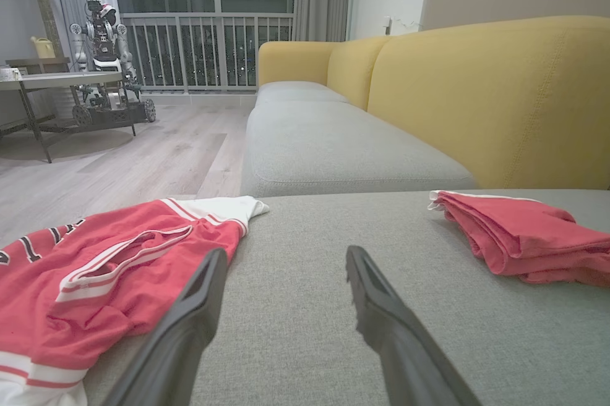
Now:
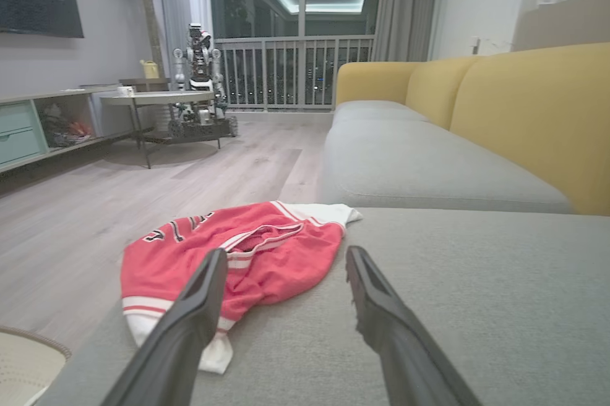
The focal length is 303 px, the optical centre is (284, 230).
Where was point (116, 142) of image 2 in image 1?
[9, 134]
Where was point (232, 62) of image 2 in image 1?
[144, 40]
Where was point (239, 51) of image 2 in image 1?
[150, 27]
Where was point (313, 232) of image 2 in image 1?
[206, 234]
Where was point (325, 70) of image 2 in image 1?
[246, 49]
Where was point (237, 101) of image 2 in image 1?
[154, 82]
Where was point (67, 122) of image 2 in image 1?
out of view
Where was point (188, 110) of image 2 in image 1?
[95, 94]
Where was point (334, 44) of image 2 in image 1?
[253, 22]
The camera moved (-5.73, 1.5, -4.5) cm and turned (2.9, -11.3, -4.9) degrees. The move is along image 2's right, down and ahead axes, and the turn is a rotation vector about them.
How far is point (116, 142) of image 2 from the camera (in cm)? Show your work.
In image 1: (9, 134)
Lens distortion: too large to triangulate
Depth ≈ 289.2 cm
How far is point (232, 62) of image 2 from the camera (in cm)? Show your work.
In image 1: (144, 40)
Lens distortion: small
Without the rotation = (144, 40) rotated by (-2.9, 11.3, 4.9) degrees = (228, 64)
Disparity in x = 228 − 232 = -4 px, too small to triangulate
Depth ≈ 393.0 cm
